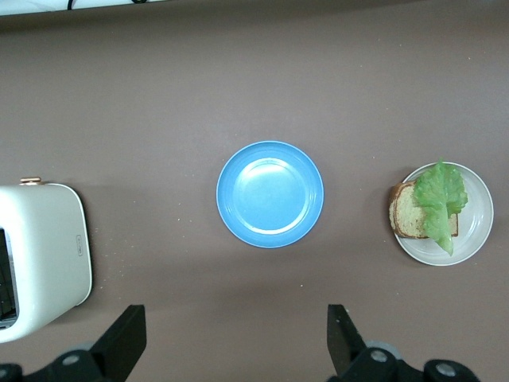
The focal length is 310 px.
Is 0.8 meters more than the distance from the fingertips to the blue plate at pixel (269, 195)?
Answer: yes
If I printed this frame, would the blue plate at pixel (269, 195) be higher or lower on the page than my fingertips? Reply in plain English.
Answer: The blue plate at pixel (269, 195) is higher in the frame.
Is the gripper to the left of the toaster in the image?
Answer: no
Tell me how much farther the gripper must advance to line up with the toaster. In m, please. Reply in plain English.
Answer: Still 0.287 meters.
